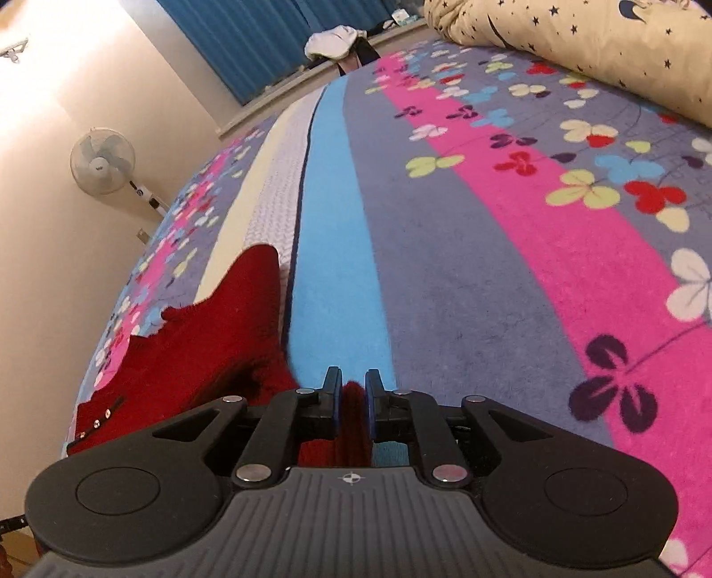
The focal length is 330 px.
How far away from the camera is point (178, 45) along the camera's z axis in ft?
5.044

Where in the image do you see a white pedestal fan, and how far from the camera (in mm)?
(103, 160), 1380 mm

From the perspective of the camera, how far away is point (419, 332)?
0.794 ft

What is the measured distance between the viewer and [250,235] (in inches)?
20.54

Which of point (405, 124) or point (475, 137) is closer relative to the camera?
point (475, 137)

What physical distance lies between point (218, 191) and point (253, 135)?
46.4cm

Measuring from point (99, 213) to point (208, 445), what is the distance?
7.234 ft

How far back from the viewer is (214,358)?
0.899 ft

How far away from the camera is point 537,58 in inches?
19.66

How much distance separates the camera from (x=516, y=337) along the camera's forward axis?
0.200 m

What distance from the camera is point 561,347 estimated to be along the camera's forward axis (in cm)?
17.9

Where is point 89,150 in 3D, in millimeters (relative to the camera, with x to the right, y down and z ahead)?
(-1495, -837, 1317)

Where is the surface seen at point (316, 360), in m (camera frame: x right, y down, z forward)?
(-0.029, 0.052, 0.273)

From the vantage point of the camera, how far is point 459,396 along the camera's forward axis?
19.5 cm

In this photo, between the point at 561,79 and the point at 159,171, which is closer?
the point at 561,79

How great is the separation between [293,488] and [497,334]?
7.50 inches

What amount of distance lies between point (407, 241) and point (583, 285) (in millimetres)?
171

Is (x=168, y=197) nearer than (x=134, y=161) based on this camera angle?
No
